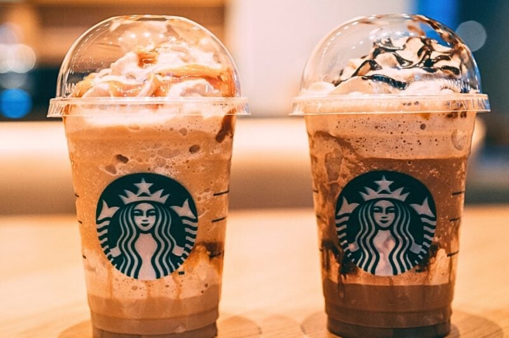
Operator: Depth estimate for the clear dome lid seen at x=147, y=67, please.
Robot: 49.2 cm
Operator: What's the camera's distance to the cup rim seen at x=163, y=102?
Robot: 47.3 cm
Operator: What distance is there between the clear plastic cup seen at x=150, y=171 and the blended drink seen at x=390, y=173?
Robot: 11.9 cm
